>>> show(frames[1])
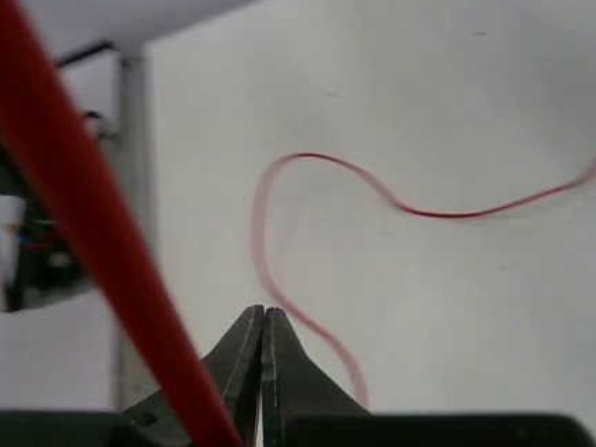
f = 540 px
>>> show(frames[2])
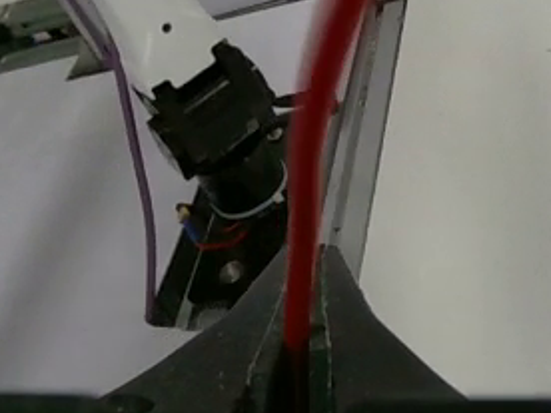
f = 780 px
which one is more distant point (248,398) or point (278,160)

point (278,160)

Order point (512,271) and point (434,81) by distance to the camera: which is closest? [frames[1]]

point (512,271)

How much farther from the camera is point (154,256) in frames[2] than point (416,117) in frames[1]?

11.7 cm

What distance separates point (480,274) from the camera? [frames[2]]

about 49.4 cm

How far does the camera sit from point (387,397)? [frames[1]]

about 36.6 cm

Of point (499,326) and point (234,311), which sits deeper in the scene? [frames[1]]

point (234,311)

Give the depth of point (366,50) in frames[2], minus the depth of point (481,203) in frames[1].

28.1 cm

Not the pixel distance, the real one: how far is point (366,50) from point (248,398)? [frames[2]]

about 67.8 cm

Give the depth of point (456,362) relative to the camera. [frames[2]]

about 45.7 cm

